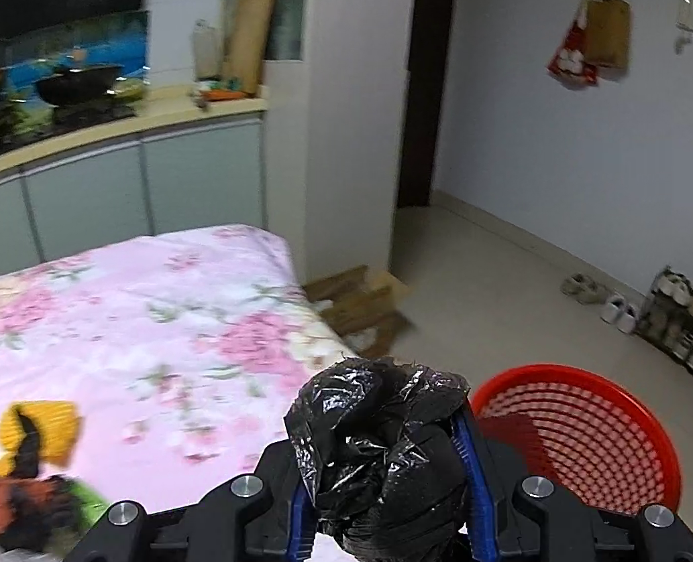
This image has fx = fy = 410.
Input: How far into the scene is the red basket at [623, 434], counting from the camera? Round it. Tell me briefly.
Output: Roughly 32 cm.
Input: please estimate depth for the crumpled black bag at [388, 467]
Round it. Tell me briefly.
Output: 8 cm, roughly.
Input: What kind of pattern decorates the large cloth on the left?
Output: pink flowers with green leaves
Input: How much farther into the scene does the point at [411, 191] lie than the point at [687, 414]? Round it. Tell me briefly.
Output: Close to 146 cm.
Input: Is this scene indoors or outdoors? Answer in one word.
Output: indoors
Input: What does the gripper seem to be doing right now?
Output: holding a black plastic bag
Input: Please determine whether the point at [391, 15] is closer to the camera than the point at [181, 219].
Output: Yes.
